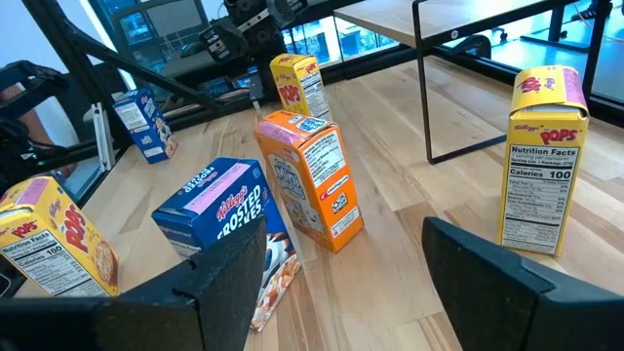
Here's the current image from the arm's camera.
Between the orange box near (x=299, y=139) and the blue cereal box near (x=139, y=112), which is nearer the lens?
the orange box
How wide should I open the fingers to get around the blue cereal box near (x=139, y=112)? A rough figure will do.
7 cm
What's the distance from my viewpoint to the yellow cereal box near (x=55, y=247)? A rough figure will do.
28 cm
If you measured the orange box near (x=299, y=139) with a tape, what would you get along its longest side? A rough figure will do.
14 cm
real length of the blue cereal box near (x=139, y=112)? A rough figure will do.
13 cm
